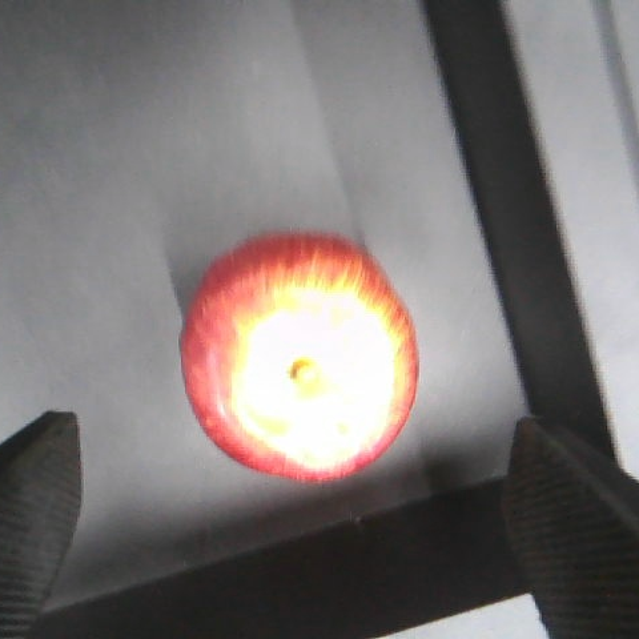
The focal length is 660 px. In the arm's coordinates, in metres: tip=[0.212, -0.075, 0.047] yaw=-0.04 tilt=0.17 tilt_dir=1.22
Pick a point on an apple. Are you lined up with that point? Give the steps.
Apple: at (298, 338)
Spot straight below the gripper: (286, 352)
Gap right in the image ~ 0.004 m
Gap up in the image ~ 0.004 m
Image right, in the arm's axes = (cos(yaw), sin(yaw)) = (cos(-0.04), sin(-0.04)) = (0.999, -0.040)
Image up, in the arm's axes = (-sin(yaw), cos(yaw)) = (0.040, 0.999)
Move = gap right * image right + gap up * image up = 0.004 * (0.999, -0.040) + 0.004 * (0.040, 0.999) = (0.004, 0.004) m
New position = tip + move = (0.212, -0.075) + (0.004, 0.004) = (0.216, -0.071) m
Distance to move = sqrt(0.004**2 + 0.004**2) = 0.006 m
Lined up (within 0.02 m)? 0.006 < 0.02, so yes
